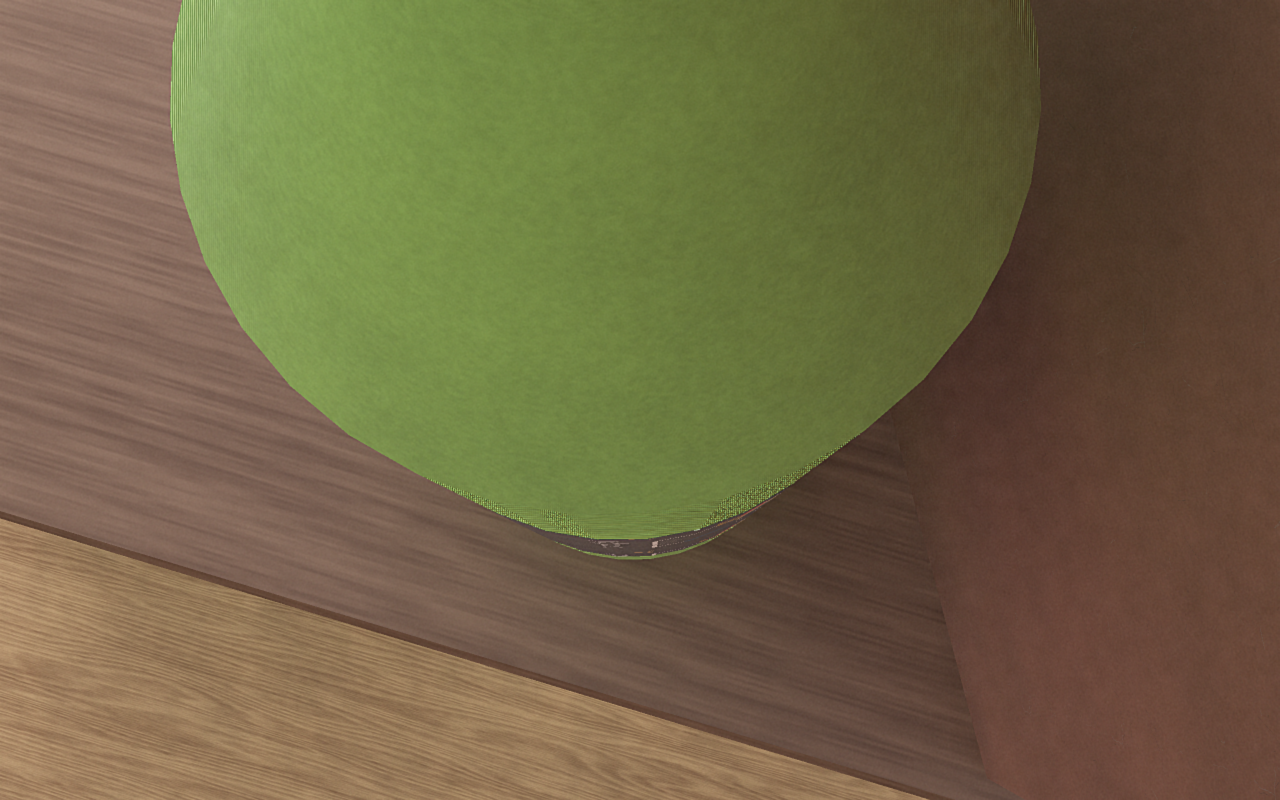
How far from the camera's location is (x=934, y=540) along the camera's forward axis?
0.36 m

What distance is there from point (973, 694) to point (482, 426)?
25.4 centimetres

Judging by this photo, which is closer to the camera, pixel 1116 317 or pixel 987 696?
pixel 1116 317

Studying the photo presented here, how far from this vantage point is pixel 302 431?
377mm

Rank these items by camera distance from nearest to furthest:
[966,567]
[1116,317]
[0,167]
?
1. [1116,317]
2. [966,567]
3. [0,167]

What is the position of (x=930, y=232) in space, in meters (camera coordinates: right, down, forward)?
(0.026, -0.015, 0.129)

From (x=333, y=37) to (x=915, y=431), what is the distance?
0.26m

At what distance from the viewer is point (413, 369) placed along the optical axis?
0.13 metres

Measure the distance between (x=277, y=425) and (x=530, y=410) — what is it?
0.26 m

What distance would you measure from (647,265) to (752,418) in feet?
0.08

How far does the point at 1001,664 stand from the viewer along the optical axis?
1.047 feet

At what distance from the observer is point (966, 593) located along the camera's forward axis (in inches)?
13.28

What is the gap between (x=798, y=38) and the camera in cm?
10.1

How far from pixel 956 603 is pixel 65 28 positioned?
0.909 feet

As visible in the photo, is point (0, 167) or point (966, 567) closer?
point (966, 567)

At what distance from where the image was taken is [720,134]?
103mm

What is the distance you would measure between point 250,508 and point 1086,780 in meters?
0.21

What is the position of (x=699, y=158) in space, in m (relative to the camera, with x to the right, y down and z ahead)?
(0.004, -0.017, 0.104)

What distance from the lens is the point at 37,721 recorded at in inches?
41.18

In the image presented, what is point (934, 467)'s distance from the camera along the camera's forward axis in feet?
1.11

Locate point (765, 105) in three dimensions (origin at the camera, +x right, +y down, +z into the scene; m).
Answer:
(0.009, -0.021, 0.103)

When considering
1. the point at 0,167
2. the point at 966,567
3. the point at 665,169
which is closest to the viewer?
the point at 665,169
